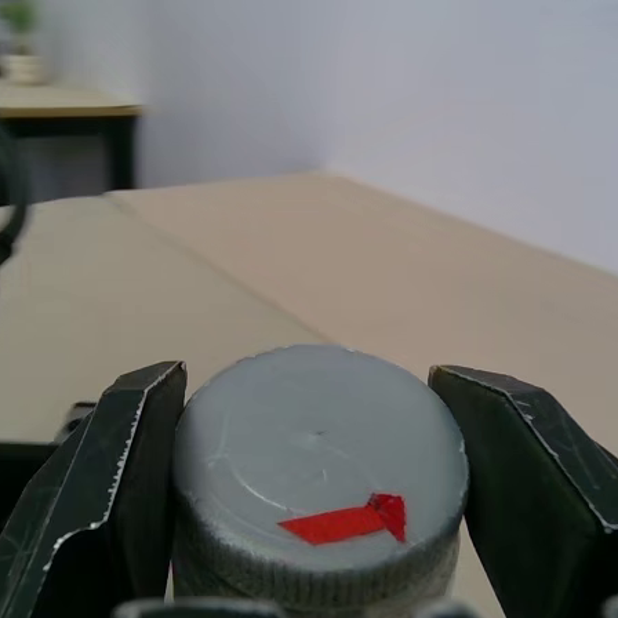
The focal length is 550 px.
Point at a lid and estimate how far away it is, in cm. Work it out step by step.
Position in the image: (319, 461)
Edge pixels: (175, 452), (463, 516)
Size in the image = √((463 - 175)² + (516 - 452)²) = 295 px
Physical size ≈ 4.2 cm
Distance from the camera = focal length × physical size / size in the image = 550 × 4.2 / 295 = 7.8 cm
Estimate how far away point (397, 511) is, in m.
0.072
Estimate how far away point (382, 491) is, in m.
0.074
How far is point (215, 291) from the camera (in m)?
0.468
